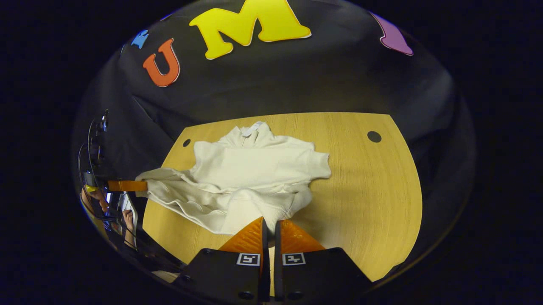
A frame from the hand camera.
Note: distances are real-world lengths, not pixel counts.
(1) Any idea how far the spot at (250, 132) is from the spot at (187, 136)?
Solution: 0.450 m
(2) By how much does the camera's distance to the spot at (188, 160) exceed its distance to the spot at (340, 107)?
Solution: 0.096 m
(3) is the spot at (190, 242) closer than 0.6 m to the camera
Solution: yes
